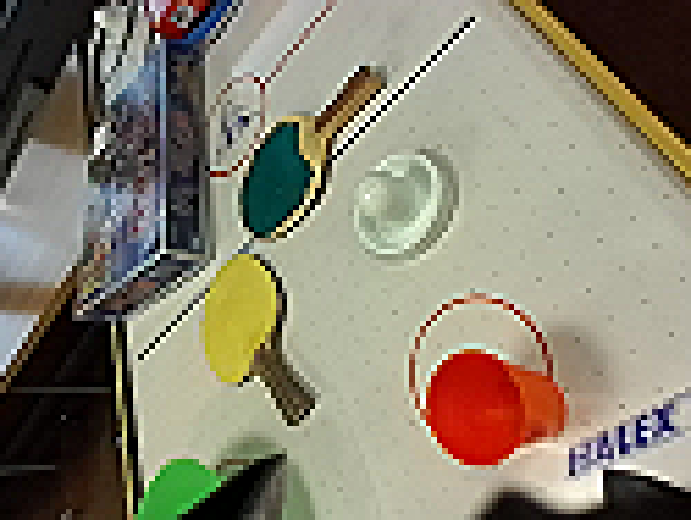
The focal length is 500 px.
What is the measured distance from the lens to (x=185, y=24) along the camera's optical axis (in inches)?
34.41

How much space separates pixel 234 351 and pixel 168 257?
174 mm

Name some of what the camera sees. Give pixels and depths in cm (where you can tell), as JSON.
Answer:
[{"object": "bowl", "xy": [174, 495], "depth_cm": 58.0}, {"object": "clear round puck", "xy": [411, 207]}, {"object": "yellow paddle", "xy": [240, 312], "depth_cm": 64.0}, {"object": "orange cup", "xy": [500, 406], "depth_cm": 36.4}]

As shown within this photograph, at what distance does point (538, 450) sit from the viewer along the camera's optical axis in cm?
35.2

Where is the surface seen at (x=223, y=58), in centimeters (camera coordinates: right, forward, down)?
(-20.1, 84.2, -33.7)

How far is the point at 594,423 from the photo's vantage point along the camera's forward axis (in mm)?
330

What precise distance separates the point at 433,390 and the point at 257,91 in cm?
56.1

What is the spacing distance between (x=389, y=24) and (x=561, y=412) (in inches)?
17.49

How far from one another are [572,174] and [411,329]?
0.19 metres

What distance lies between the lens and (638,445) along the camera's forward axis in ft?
1.01

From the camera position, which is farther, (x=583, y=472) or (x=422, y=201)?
(x=422, y=201)

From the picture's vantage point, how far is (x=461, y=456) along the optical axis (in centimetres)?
31.5

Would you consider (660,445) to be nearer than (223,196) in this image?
Yes

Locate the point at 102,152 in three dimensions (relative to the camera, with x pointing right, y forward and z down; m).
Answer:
(-0.454, 0.958, -0.203)

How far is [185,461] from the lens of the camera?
54.6 cm

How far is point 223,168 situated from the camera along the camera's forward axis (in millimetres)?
765

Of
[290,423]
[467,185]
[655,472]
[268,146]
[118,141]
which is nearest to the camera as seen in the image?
[655,472]

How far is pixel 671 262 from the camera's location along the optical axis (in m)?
0.32
